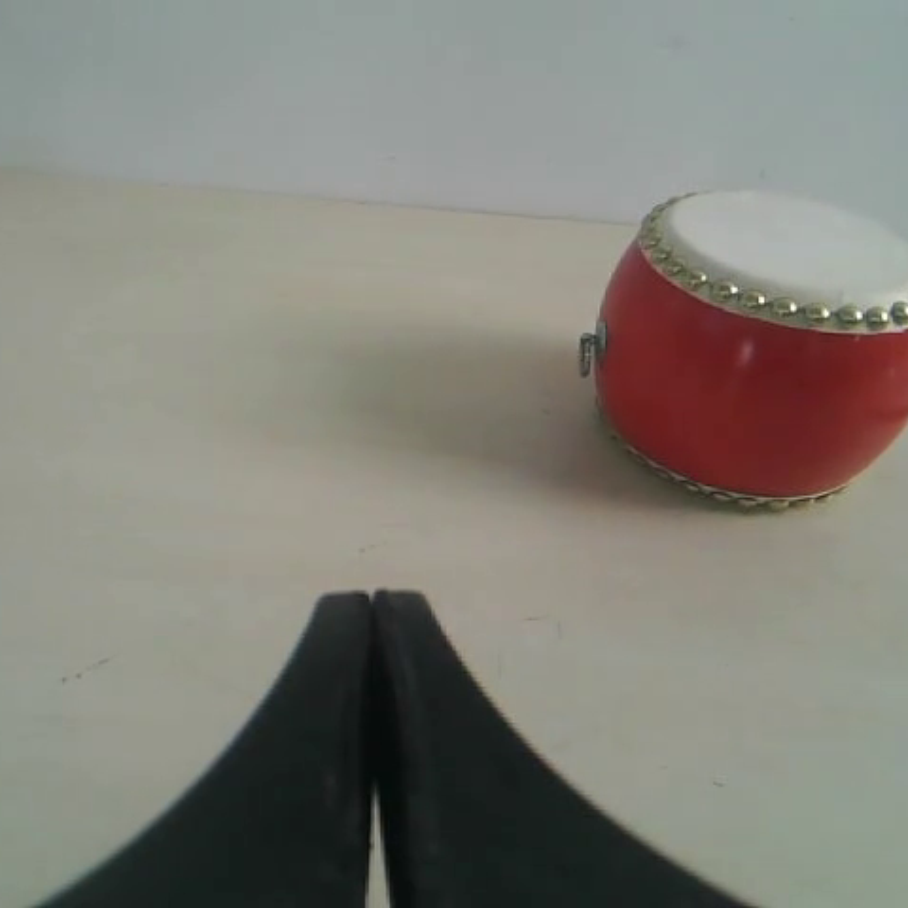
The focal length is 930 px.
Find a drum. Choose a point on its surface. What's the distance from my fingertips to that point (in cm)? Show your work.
Where the fingertips would meet: pixel (374, 659), depth ≈ 12.0 cm
Drum: pixel (757, 354), depth ≈ 36.4 cm
Ahead = object depth - fingertip depth = 36.4 - 12.0 = 24.4 cm
Right of the fingertips ≈ 15.2 cm
Down from the fingertips ≈ -5.4 cm
Straight-line distance = sqrt(ahead^2 + right^2 + down^2) = sqrt(24.4^2 + 15.2^2 + (-5.4)^2) = 29.2 cm
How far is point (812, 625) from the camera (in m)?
0.361
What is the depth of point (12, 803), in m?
0.282
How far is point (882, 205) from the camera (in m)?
0.646
